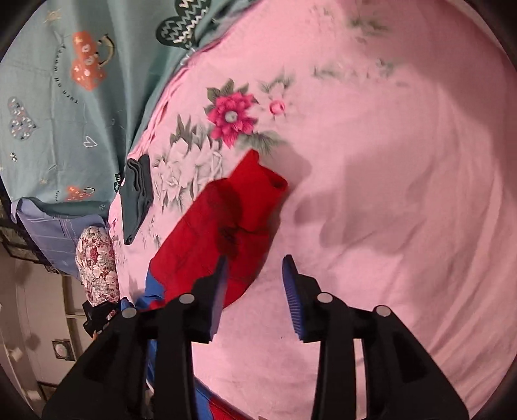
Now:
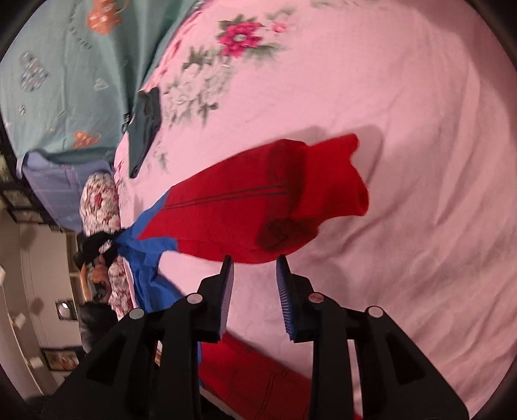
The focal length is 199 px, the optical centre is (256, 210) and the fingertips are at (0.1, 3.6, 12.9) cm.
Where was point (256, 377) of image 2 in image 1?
out of view
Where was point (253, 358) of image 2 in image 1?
out of view
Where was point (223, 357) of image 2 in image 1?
out of view
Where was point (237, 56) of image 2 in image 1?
[229, 145]
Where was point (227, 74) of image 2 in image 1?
[219, 167]
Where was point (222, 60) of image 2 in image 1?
[213, 146]
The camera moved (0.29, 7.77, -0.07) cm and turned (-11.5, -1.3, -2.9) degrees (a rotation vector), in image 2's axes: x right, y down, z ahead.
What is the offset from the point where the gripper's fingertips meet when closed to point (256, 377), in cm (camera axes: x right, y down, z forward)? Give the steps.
Same point in image 1: out of view, so can't triangulate
Depth ≈ 13.9 cm
Right of the camera ≈ 0.0 cm
Down from the camera ≈ 15.8 cm
From the fingertips = (right, down, depth) - fingertips = (0.0, 15.8, 13.9) - (0.1, 3.6, 12.9) = (-0.1, 12.2, 1.0) cm
Would closing now pinch that exact spot? no
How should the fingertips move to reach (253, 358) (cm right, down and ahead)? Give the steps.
Same point in image 1: out of view, so can't triangulate
Depth ≈ 16.0 cm
Right of the camera ≈ -0.3 cm
Down from the camera ≈ 14.9 cm
From the fingertips = (right, down, depth) - fingertips = (-0.3, 14.9, 16.0) - (0.1, 3.6, 12.9) = (-0.4, 11.3, 3.1) cm
Would closing now pinch that exact spot? no
